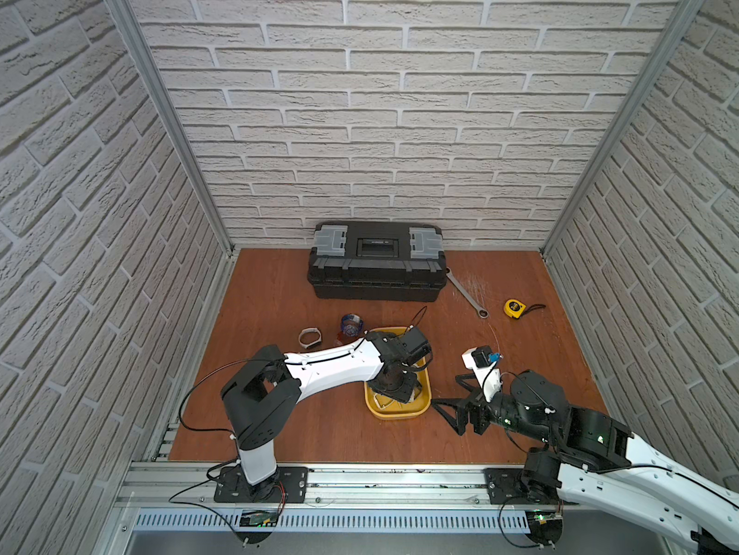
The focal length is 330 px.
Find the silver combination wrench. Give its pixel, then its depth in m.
(482, 313), 1.054 m
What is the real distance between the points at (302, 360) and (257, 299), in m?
0.64
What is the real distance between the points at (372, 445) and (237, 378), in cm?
45.9
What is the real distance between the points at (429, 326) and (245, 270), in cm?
66.0
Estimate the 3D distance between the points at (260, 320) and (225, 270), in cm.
31.4
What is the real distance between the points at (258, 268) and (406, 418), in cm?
70.3
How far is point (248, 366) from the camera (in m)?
0.49
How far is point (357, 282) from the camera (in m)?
1.00
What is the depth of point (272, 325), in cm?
102.5
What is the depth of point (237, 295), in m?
1.10
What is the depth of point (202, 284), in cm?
110.5
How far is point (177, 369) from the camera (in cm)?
97.2
